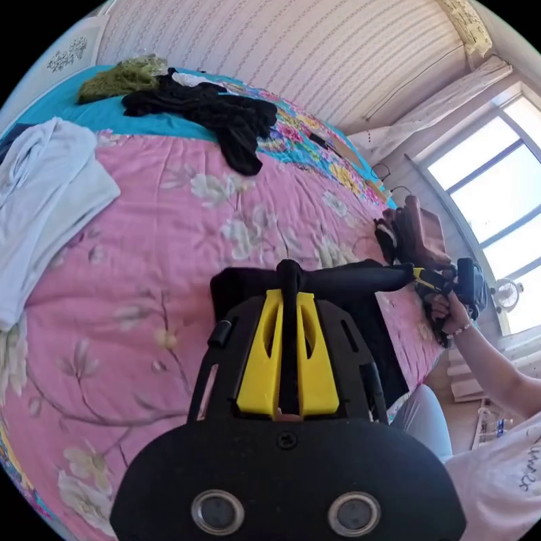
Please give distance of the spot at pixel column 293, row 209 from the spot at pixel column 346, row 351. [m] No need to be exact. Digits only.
0.41
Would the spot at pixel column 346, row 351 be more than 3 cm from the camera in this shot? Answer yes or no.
yes
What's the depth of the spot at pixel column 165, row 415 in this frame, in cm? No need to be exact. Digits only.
15
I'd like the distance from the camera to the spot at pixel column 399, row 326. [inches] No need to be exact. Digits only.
17
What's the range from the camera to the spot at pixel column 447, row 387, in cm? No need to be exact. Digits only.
92
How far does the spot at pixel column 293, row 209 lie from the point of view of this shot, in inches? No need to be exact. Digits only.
17
